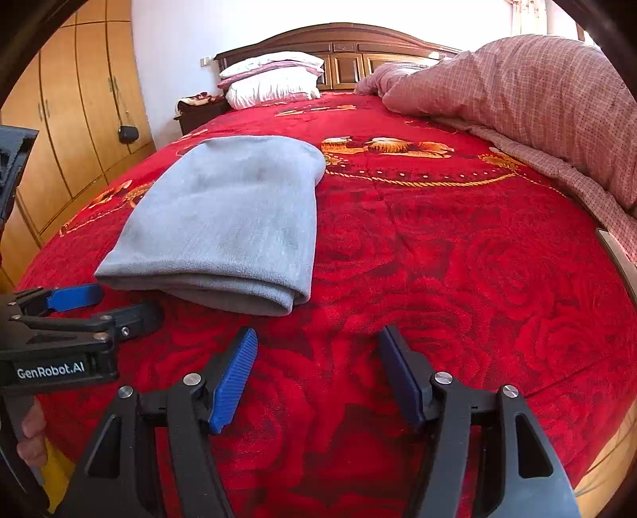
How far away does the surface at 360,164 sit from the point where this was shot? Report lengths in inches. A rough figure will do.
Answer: Maybe 10 inches.
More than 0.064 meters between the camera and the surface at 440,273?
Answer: yes
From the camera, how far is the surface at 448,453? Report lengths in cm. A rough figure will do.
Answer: 4 centimeters or so.
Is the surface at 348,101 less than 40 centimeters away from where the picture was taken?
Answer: no
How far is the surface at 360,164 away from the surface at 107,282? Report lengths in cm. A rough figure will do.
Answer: Straight line: 28 centimeters.
